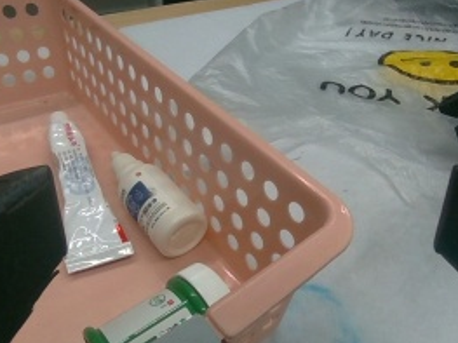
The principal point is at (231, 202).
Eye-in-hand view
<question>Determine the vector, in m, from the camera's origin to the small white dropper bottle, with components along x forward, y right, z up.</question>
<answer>(0.197, -0.040, -0.002)</answer>
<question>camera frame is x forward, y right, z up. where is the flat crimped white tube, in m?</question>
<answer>(0.218, -0.087, 0.005)</answer>
